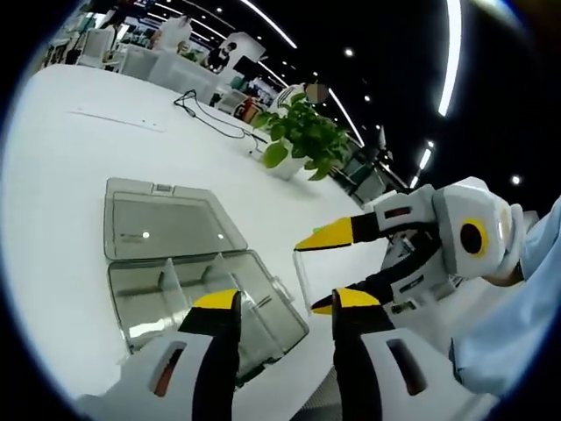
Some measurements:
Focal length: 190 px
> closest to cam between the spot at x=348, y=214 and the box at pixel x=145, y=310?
Closer: the box at pixel x=145, y=310
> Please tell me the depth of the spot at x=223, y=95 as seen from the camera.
2.283 metres, roughly.
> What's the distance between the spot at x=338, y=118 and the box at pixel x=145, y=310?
5.726 metres or so.
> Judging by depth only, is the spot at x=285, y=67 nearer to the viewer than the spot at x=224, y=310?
no
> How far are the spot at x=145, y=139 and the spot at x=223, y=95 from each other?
It's about 2.618 metres.
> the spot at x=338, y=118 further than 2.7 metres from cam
yes
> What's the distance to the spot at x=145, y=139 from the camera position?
Estimated at 0.283 metres.
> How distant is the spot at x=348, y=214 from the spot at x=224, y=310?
Looks like 1.048 metres.
